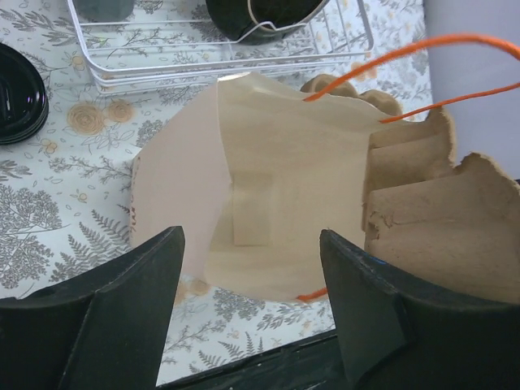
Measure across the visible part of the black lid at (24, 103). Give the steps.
Real size: about 7.9 cm
Opposite edges: (24, 57), (24, 140)
Size in the image = 140 - 57 = 83 px
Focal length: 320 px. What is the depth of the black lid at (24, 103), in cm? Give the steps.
Distance = focal length * real size / size in the image = 320 * 7.9 / 83 = 30.5 cm
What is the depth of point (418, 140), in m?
0.19
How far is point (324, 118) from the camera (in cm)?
22.8
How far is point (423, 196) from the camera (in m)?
0.14
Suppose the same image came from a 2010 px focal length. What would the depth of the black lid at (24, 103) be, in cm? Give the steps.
Distance = focal length * real size / size in the image = 2010 * 7.9 / 83 = 191.3 cm
